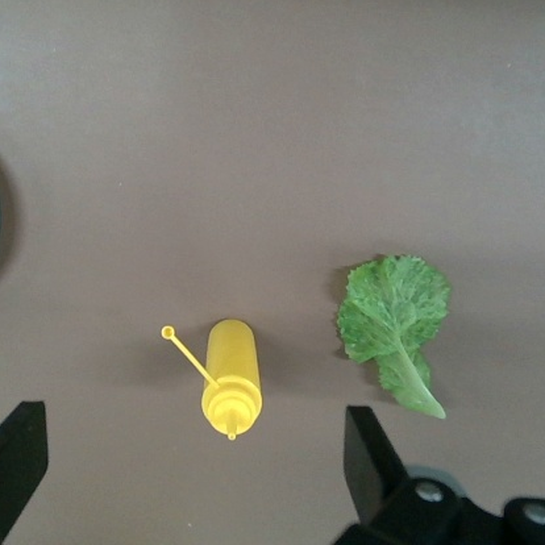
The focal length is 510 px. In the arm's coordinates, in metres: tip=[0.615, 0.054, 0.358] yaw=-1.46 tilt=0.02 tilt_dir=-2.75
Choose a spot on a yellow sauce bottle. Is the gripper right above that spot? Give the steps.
Yellow sauce bottle: at (232, 400)
Spot straight below the gripper: (218, 244)
Gap right in the image ≈ 0.012 m
Gap up in the image ≈ -0.098 m
Image right, in the arm's axes = (cos(yaw), sin(yaw)) = (cos(-1.46), sin(-1.46)) = (0.111, -0.994)
Image up, in the arm's axes = (-sin(yaw), cos(yaw)) = (0.994, 0.111)
Move = gap right × image right + gap up × image up = 0.012 × (0.111, -0.994) + (-0.098) × (0.994, 0.111) = (-0.096, -0.023) m
Goal = tip + move = (0.615, 0.054) + (-0.096, -0.023) = (0.519, 0.031) m
Length of the move = √((-0.096)² + (-0.023)²) = 0.099 m
Lined up (within 0.02 m)? 0.099 ≥ 0.02, so no
